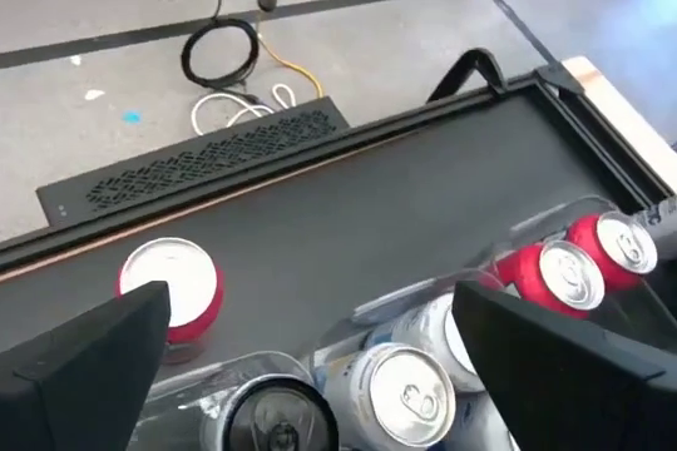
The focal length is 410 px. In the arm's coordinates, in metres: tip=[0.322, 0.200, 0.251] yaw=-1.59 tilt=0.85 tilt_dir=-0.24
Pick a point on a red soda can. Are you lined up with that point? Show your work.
Red soda can: pixel (608, 233)
Where the gripper would land, going straight down: (220, 394)
Error right in the picture ≈ 0.294 m
Error up in the picture ≈ 0.116 m
Picture right, in the arm's axes = (cos(yaw), sin(yaw)) = (cos(-1.59), sin(-1.59)) = (-0.019, -1.000)
Picture up, in the arm's axes = (-sin(yaw), cos(yaw)) = (1.000, -0.019)
Move = error right · picture right + error up · picture up = 0.294 · (-0.019, -1.000) + 0.116 · (1.000, -0.019) = (0.110, -0.296) m
New position = tip + move = (0.322, 0.200) + (0.110, -0.296) = (0.432, -0.096) m
Distance to move = √(0.110² + (-0.296)²) = 0.316 m
Lined up (within 0.02 m)? 0.316 ≥ 0.02, so no
